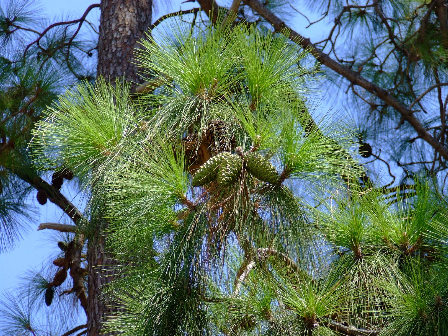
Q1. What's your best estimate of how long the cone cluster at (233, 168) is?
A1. About 0.2m

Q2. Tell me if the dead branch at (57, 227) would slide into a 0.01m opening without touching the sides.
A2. No

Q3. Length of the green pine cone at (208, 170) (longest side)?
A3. About 0.1m

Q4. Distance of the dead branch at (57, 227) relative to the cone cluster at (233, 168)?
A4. About 1.2m

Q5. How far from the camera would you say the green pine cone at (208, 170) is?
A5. About 1.7m

